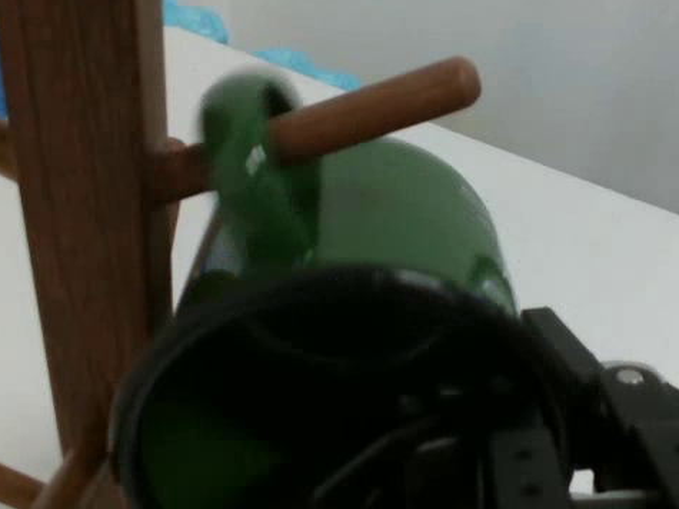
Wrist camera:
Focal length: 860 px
The range from the camera to the point at <499, 127> is 108.2 centimeters.
The point at <641, 290> sits 55.1 centimeters from the camera.
Comparing the point at <628, 218> with the point at <169, 288>, the object at greater depth is the point at <628, 218>.
In this photo, of the point at <283, 146> and the point at <292, 10>, the one closer to the camera is the point at <283, 146>.
Measured in 3D, the distance from the point at <641, 290> to the point at <106, 379> is 43.4 centimeters.
From the lens, the point at <106, 379> is about 19.3 centimeters away.
